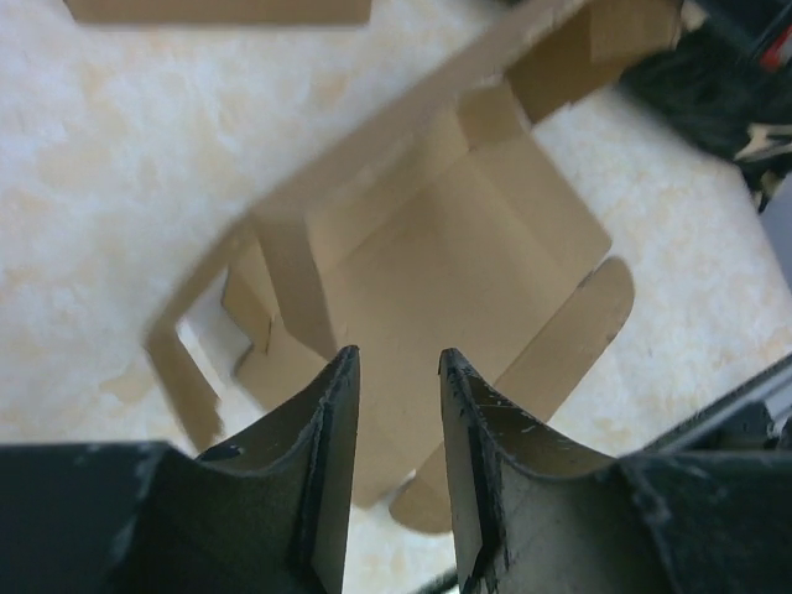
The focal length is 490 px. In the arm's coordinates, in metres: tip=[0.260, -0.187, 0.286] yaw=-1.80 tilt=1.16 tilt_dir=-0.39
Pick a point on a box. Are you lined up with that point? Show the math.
Box: pixel (457, 249)
Going straight down, the gripper lands at: (297, 402)
Gap right in the image ≈ 0.147 m
Gap up in the image ≈ 0.150 m
Image right, in the arm's axes = (cos(yaw), sin(yaw)) = (cos(-1.80), sin(-1.80)) = (-0.227, -0.974)
Image up, in the arm's axes = (-sin(yaw), cos(yaw)) = (0.974, -0.227)
Move = gap right · image right + gap up · image up = 0.147 · (-0.227, -0.974) + 0.150 · (0.974, -0.227) = (0.113, -0.177) m
New position = tip + move = (0.260, -0.187) + (0.113, -0.177) = (0.373, -0.364) m
Distance to move = √(0.113² + (-0.177)²) = 0.210 m
Lined up (within 0.02 m)? 0.210 ≥ 0.02, so no
